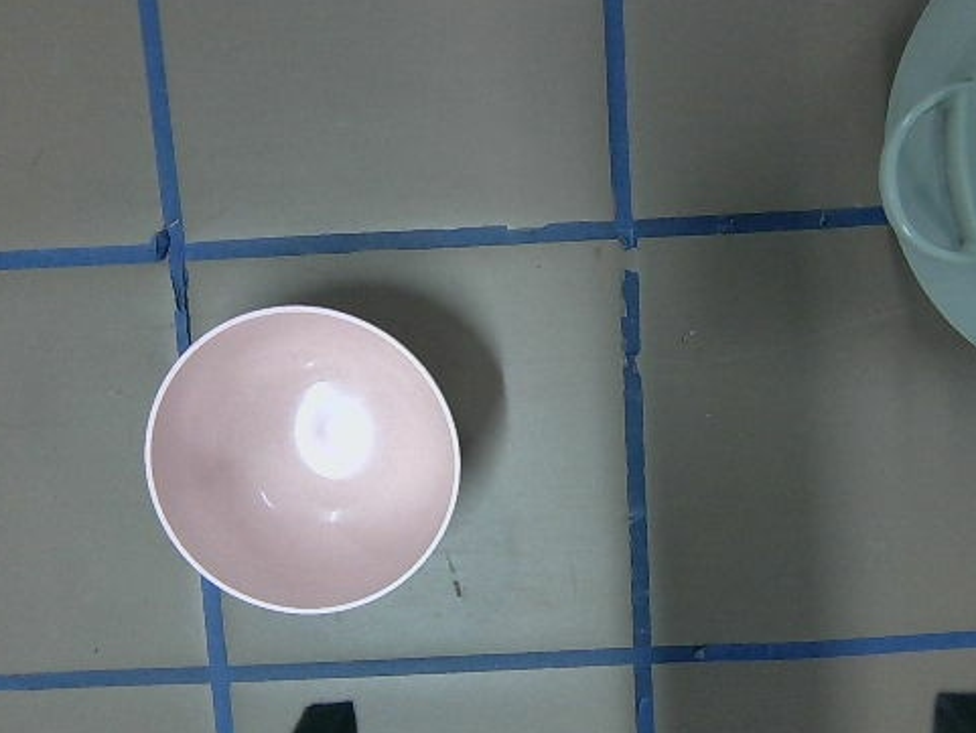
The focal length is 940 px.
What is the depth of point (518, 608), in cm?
52.2
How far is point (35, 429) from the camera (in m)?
0.51
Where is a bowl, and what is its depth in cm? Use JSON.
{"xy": [305, 451], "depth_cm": 50.5}
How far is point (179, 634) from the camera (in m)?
0.53
